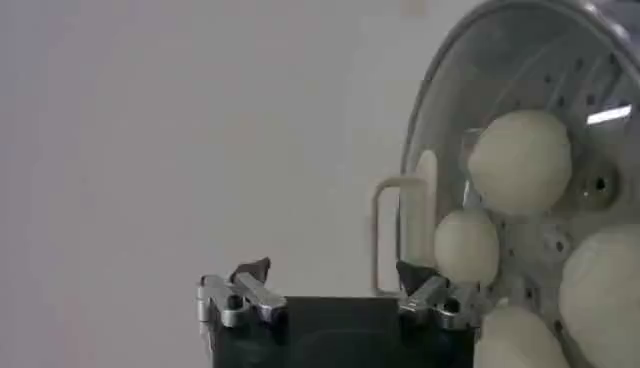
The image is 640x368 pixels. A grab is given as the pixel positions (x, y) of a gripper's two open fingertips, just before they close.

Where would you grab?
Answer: [[507, 220], [519, 103]]

